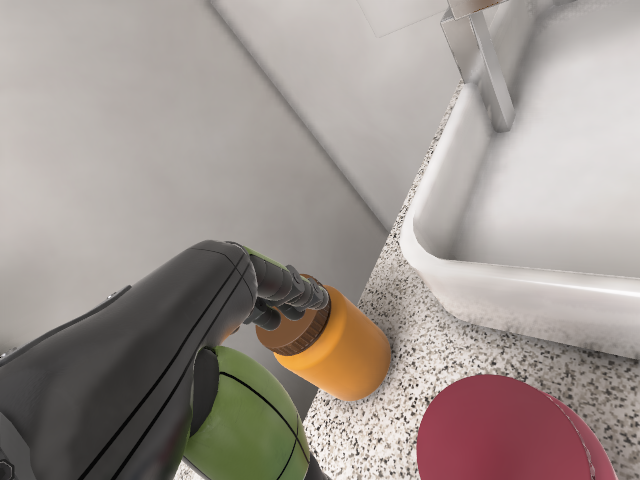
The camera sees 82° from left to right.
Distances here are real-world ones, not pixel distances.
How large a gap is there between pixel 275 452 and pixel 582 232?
0.357 metres

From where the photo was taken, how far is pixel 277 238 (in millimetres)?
1030

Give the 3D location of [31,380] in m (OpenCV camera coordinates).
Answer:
(-0.051, 0.025, 0.066)

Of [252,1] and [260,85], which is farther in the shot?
[260,85]

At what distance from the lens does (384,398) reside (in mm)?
375

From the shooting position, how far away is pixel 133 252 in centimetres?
76.8

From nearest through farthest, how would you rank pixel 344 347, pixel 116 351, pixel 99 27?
pixel 116 351 < pixel 344 347 < pixel 99 27

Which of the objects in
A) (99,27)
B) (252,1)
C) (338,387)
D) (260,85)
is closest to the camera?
(338,387)

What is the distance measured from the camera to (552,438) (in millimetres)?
176

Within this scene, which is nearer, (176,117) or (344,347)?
(344,347)

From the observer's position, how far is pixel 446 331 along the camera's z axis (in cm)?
37.9

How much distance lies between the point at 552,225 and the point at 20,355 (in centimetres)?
40.8

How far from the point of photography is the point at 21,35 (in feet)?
2.054

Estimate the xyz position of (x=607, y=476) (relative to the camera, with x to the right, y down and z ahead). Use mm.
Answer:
(140, 115, 179)

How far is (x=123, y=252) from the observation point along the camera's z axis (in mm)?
755

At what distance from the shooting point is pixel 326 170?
1150mm

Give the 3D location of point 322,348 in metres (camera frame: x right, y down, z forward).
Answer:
(0.002, 0.096, 0.326)

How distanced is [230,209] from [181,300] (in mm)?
850

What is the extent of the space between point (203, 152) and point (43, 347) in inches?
33.52

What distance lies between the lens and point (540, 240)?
358mm

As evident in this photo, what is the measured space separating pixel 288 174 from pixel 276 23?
0.371m

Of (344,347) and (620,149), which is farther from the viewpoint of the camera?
(620,149)

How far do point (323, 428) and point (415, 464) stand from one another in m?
0.107
